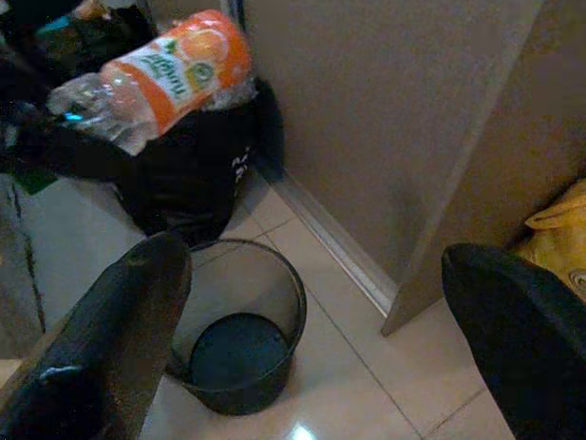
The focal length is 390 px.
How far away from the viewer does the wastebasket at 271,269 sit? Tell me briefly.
62.1 centimeters or so.

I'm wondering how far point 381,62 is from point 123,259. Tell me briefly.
Looks like 56.4 centimeters.

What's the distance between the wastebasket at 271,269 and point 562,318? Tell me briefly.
About 56.6 centimeters.

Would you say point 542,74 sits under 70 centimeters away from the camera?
yep

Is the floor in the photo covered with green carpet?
No, the floor is covered with light-coloured tiles.

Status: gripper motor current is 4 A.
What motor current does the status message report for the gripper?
The status message reports a gripper motor current of 4 A.

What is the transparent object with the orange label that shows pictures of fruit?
A plastic bottle

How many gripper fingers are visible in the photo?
Two gripper fingers

